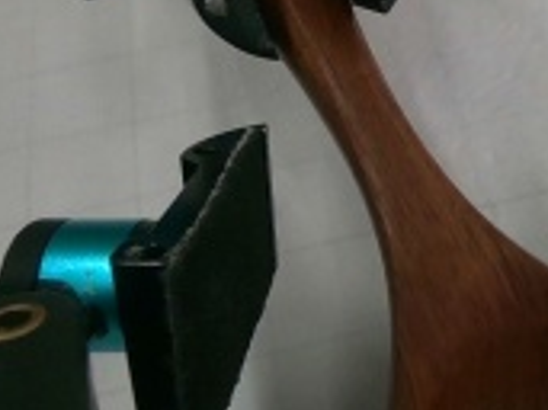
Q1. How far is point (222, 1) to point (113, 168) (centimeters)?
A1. 6.6 cm

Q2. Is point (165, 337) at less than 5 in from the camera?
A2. yes

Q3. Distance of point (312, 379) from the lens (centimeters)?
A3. 13.4 cm

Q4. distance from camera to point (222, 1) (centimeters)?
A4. 10.7 cm

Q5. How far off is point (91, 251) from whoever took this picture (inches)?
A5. 3.1 in

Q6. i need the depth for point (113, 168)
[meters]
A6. 0.162 m

